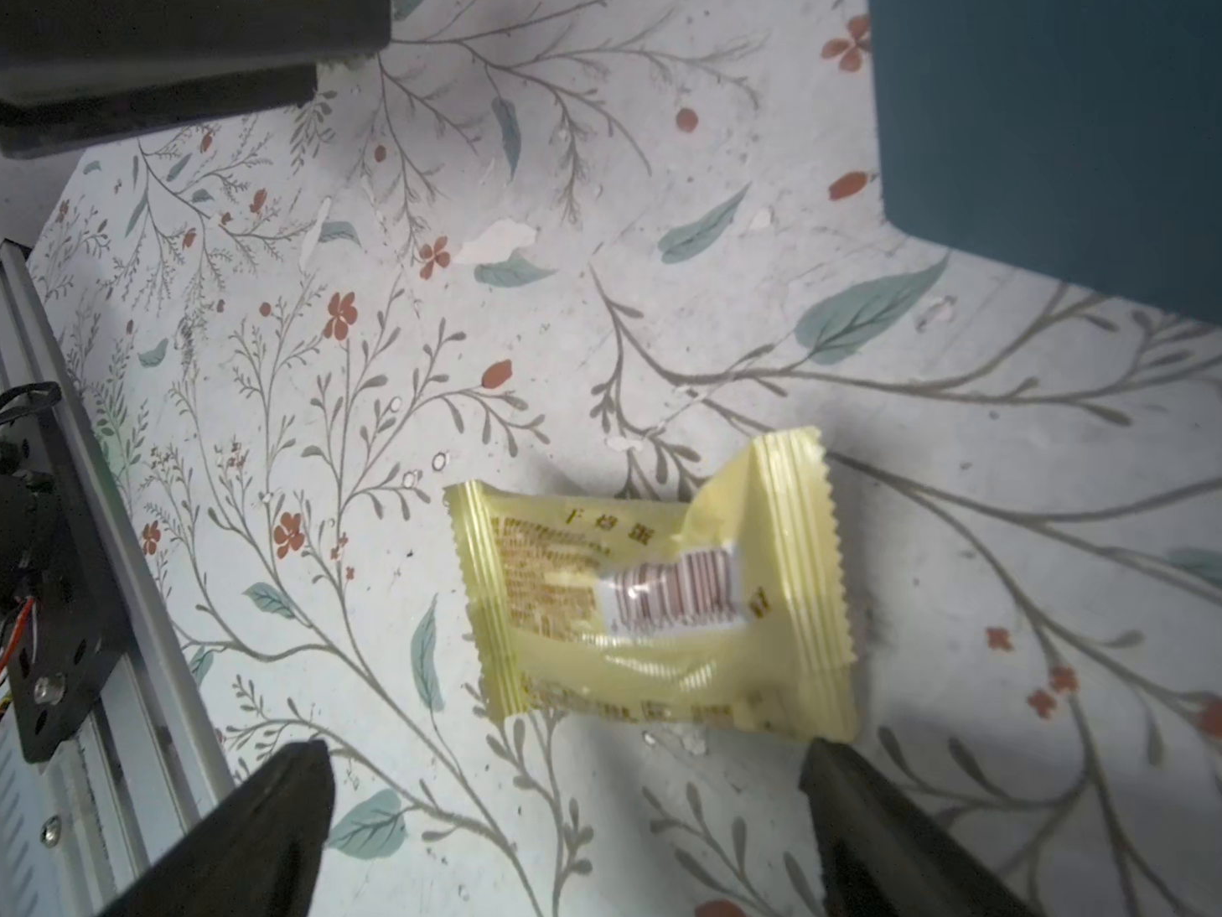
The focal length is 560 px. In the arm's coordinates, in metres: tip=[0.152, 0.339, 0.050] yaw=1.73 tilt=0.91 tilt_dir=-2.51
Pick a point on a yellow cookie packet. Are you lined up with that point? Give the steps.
Yellow cookie packet: at (647, 609)
Going straight down, the gripper lands at: (649, 750)
Offset right in the image ≈ 0.012 m
Offset up in the image ≈ 0.025 m
Image right, in the arm's axes = (cos(yaw), sin(yaw)) = (cos(1.73), sin(1.73)) = (-0.159, 0.987)
Image up, in the arm's axes = (-sin(yaw), cos(yaw)) = (-0.987, -0.159)
Move = offset right * image right + offset up * image up = 0.012 * (-0.159, 0.987) + 0.025 * (-0.987, -0.159) = (-0.027, 0.008) m
Target = tip + move = (0.152, 0.339) + (-0.027, 0.008) = (0.125, 0.347) m
Distance to move = sqrt((-0.027)^2 + 0.008^2) = 0.028 m
Lined up (within 0.02 m)? 0.028 >= 0.02, so no
